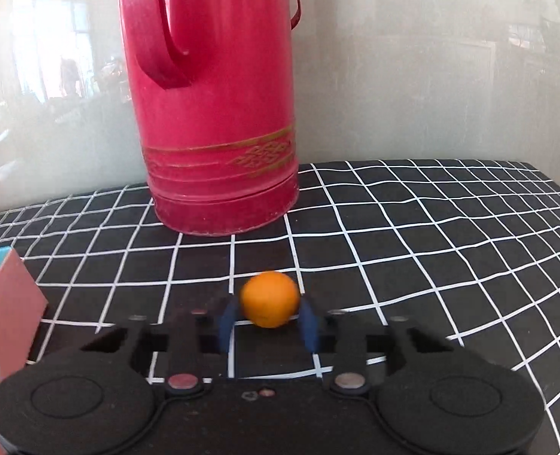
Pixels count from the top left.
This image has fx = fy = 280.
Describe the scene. A small round orange object sits on a black surface with white grid lines, with a large red thermos-like container behind it. A black gripper reaches in from the bottom, and part of a pink object shows at the left edge. The wall behind is pale and shiny.
Where along the depth axis is the small orange located at column 270, row 299, counting from the camera? 12.8cm
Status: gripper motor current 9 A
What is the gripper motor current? The gripper motor current is 9 A.
Guess how far the tall red thermos located at column 213, row 126 is from the lens. 18.2cm
From where the camera is, is the point at column 85, row 248 the more distant one compared to the point at column 437, row 269? True or false? true
Estimate, in the real 3D scene, the distance from the tall red thermos located at column 213, row 126 to the small orange located at column 270, row 299. 12.3cm
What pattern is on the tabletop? White grid lines on black
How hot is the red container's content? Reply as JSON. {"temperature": null, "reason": "can't be told from a photo"}
